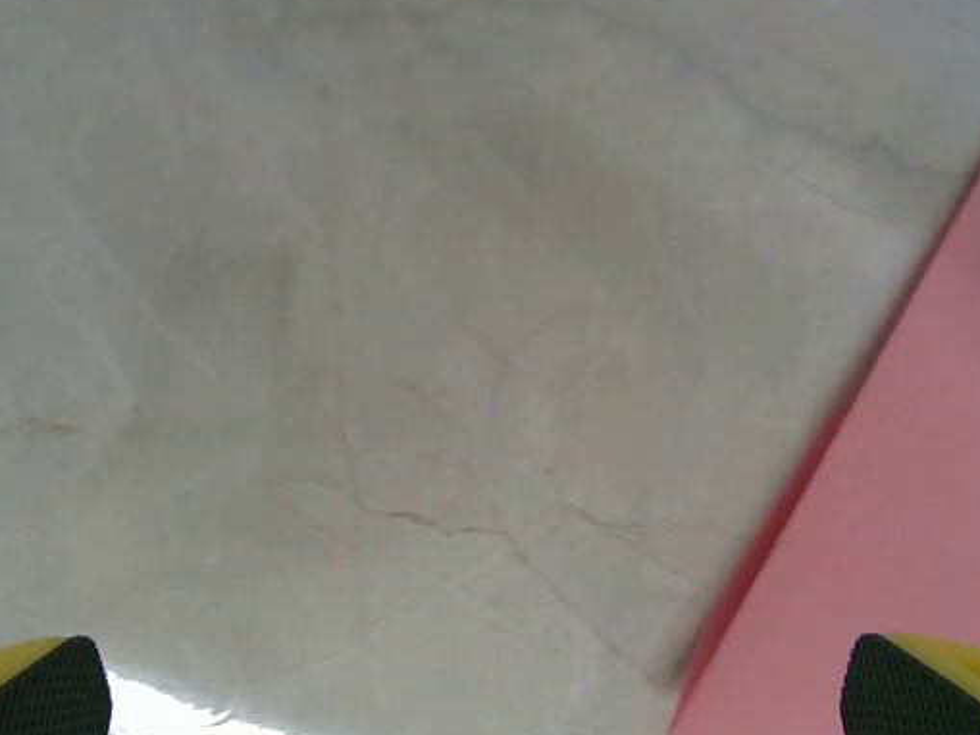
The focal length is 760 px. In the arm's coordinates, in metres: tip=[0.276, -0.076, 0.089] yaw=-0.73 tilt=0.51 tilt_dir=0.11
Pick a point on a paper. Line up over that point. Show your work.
Paper: pixel (940, 560)
Going straight down, the gripper lands at: (350, 529)
Gap right in the picture ≈ 0.170 m
Gap up in the picture ≈ -0.026 m
Picture right, in the arm's axes = (cos(yaw), sin(yaw)) = (cos(-0.73), sin(-0.73)) = (0.745, -0.667)
Picture up, in the arm's axes = (-sin(yaw), cos(yaw)) = (0.667, 0.745)
Move = gap right · picture right + gap up · picture up = 0.170 · (0.745, -0.667) + (-0.026) · (0.667, 0.745) = (0.109, -0.133) m
Goal = tip + move = (0.276, -0.076) + (0.109, -0.133) = (0.385, -0.209) m
Length of the move = √(0.109² + (-0.133)²) = 0.172 m
Lined up before the move (within 0.02 m)? 0.172 ≥ 0.02, so no
